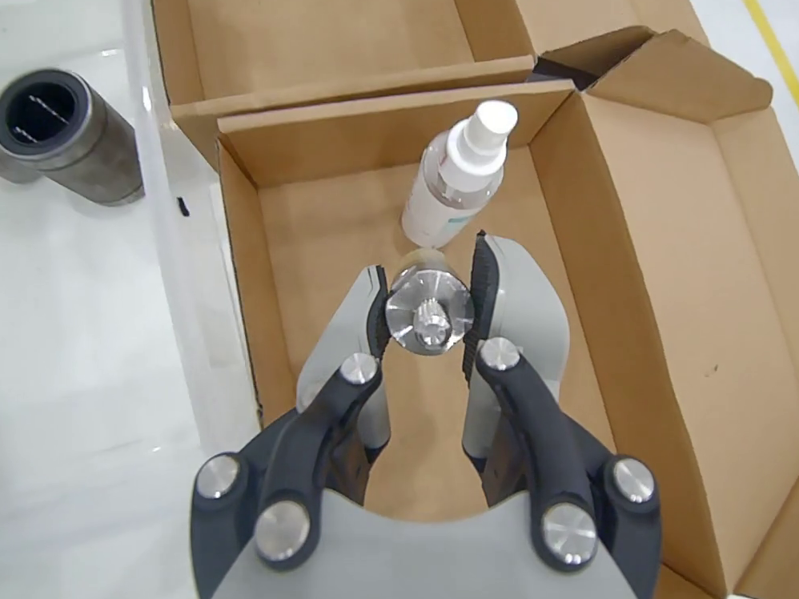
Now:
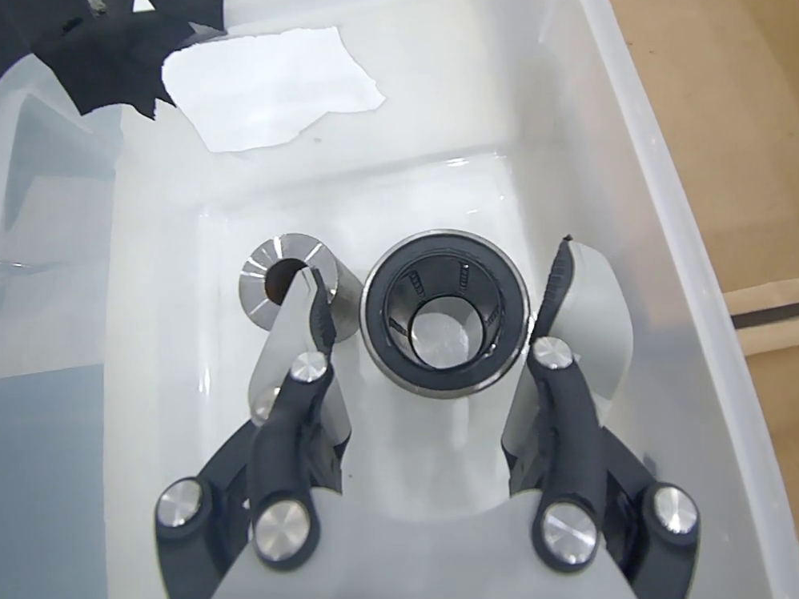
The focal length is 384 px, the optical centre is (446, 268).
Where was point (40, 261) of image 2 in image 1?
out of view
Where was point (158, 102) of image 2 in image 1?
out of view
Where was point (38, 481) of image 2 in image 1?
out of view
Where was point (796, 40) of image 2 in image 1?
out of view
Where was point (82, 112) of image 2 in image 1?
out of view
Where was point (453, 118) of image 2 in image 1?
[109, 11]
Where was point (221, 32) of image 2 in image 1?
out of view
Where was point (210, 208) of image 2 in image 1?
out of view
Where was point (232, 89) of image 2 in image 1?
out of view
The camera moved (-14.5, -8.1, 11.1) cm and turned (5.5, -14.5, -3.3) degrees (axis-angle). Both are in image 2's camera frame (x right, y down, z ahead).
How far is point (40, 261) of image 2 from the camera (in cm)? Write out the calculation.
In image 1: out of view, so can't triangulate
Depth ≈ 24.7 cm
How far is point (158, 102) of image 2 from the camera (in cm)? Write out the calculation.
In image 1: out of view, so can't triangulate
Depth ≈ 13.7 cm
